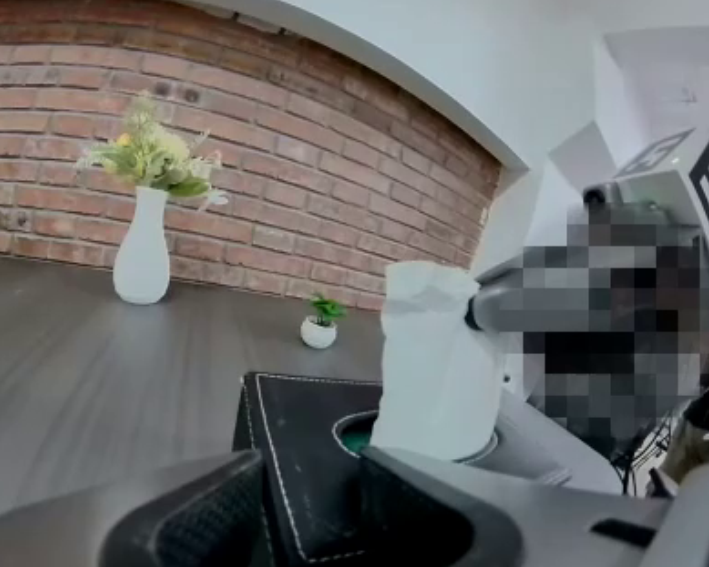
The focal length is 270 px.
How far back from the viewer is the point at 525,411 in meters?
0.48

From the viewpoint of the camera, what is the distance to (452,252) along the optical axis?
103.9cm

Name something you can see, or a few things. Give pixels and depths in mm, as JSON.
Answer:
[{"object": "tissue", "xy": [434, 376], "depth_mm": 126}]

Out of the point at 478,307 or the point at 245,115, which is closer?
the point at 478,307

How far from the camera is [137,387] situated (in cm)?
21.4

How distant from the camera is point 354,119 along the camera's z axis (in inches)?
28.81

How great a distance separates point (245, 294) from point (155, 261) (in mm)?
268

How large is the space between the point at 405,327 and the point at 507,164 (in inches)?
45.09

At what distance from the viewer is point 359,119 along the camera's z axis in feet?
2.42

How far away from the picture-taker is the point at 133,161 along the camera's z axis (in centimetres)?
35.0

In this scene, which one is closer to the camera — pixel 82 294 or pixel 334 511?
pixel 334 511

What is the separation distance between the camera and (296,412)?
13.0cm

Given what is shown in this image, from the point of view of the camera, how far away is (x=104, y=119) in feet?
1.42

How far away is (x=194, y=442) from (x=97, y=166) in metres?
0.66

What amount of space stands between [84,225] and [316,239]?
23.35 inches

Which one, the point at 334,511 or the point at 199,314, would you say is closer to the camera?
the point at 334,511

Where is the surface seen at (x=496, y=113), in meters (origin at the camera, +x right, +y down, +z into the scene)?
(0.465, -0.549, 0.803)

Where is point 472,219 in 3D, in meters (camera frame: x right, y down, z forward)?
(0.459, -0.251, 1.050)
